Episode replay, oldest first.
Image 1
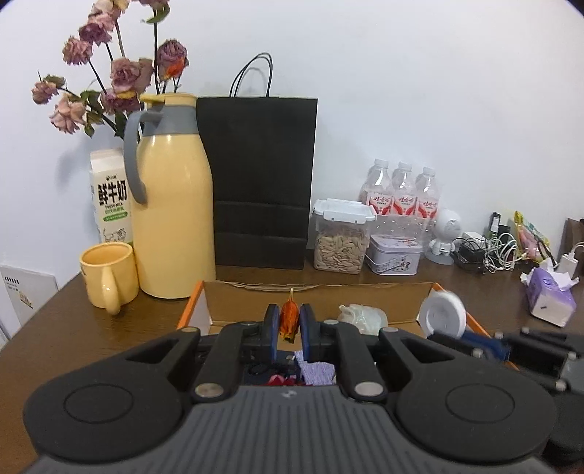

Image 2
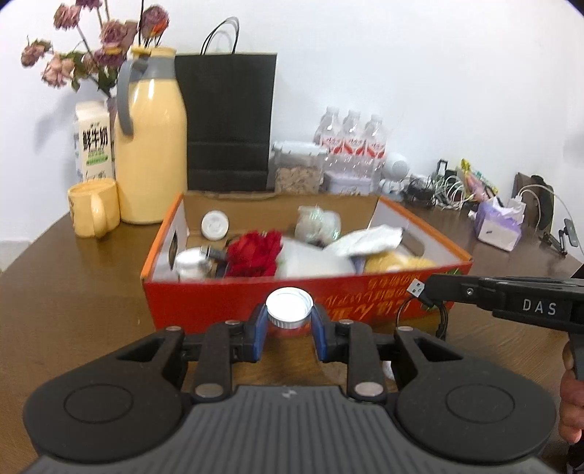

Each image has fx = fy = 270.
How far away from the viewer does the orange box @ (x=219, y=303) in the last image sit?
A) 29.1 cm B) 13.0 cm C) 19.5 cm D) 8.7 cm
C) 19.5 cm

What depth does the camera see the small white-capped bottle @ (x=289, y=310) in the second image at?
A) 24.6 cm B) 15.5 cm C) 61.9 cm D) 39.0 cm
B) 15.5 cm

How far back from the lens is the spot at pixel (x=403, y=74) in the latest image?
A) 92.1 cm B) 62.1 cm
B) 62.1 cm

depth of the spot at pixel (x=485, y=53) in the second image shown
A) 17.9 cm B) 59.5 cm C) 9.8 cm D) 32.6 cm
B) 59.5 cm

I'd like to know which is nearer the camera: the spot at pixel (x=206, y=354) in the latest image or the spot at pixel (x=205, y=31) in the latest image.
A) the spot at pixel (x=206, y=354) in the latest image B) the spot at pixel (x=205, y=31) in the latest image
A) the spot at pixel (x=206, y=354) in the latest image

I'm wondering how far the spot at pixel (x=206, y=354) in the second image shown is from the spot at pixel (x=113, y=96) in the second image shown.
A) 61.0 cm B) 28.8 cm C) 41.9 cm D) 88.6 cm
A) 61.0 cm

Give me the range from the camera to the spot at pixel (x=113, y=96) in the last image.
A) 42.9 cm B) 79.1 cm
A) 42.9 cm

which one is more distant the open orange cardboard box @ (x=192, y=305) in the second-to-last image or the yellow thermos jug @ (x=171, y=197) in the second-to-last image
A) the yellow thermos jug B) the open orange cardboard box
A) the yellow thermos jug

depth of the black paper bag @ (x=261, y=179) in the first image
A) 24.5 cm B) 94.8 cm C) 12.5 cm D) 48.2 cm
D) 48.2 cm

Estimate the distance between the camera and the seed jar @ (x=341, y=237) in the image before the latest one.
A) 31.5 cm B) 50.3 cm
B) 50.3 cm

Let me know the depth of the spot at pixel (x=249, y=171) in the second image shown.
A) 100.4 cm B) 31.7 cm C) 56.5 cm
C) 56.5 cm

